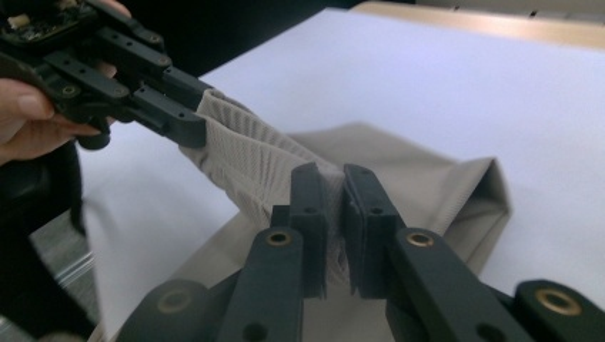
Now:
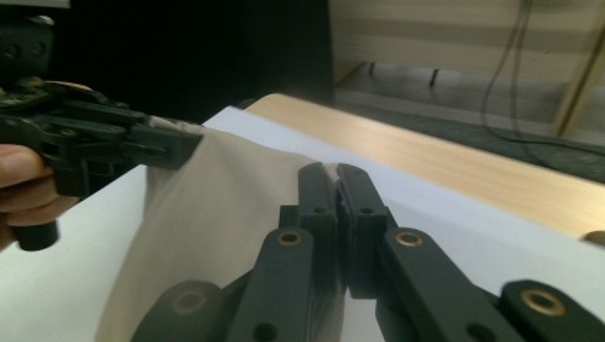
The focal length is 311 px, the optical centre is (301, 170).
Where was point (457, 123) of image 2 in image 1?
hidden
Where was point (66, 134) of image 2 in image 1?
moved
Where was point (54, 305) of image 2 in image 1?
hidden
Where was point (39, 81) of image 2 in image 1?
moved
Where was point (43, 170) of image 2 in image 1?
moved
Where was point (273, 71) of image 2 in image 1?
hidden
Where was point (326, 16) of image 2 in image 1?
out of view
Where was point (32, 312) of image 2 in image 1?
hidden
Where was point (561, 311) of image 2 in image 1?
on the gripper
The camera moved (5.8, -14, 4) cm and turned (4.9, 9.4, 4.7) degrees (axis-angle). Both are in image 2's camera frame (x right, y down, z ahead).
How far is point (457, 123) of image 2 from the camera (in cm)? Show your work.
Match in image 1: hidden, so can't triangulate
Estimated depth ≈ 147.1 cm
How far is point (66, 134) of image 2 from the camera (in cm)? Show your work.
Match in image 1: it moved, so can't triangulate
Estimated depth ≈ 16.1 cm
